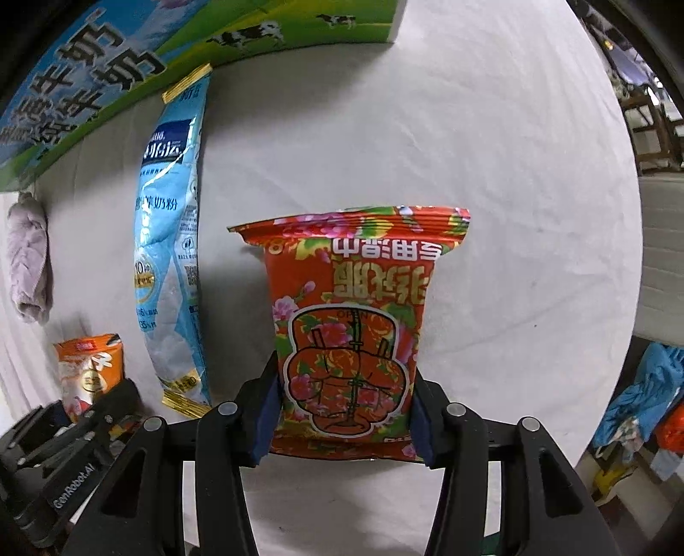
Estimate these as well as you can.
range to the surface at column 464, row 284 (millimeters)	114
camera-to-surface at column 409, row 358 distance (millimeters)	85
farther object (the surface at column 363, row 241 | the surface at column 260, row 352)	surface at column 260, row 352
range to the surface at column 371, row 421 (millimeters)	92
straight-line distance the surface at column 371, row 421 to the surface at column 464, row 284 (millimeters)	74
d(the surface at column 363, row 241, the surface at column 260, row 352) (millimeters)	78
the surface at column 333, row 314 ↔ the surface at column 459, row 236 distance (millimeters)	50
